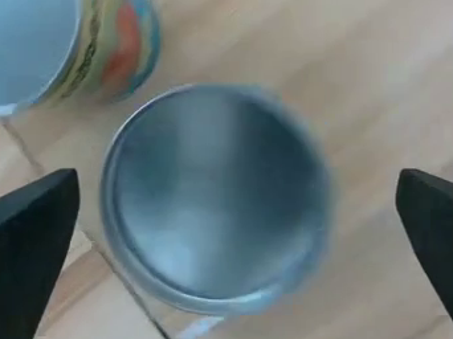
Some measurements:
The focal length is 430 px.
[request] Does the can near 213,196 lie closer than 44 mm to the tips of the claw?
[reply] yes
